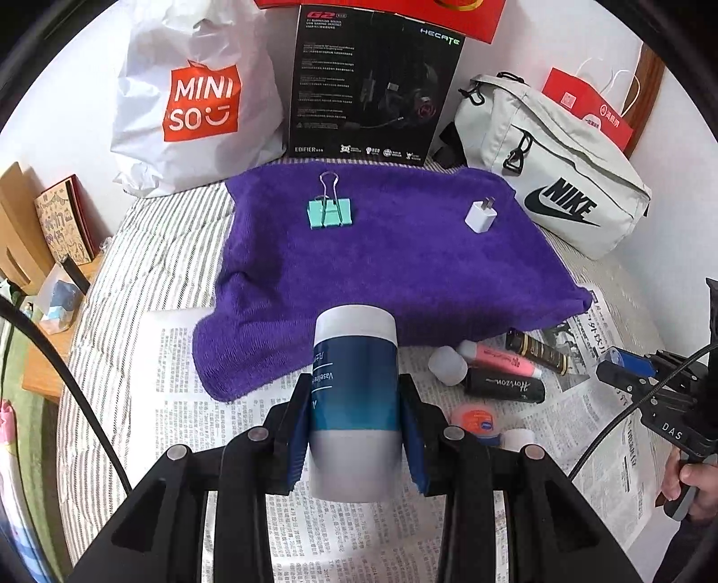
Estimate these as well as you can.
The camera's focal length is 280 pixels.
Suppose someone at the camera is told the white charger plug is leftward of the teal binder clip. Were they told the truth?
no

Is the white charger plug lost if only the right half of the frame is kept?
no

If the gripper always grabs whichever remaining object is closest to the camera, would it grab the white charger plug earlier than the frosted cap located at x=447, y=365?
no

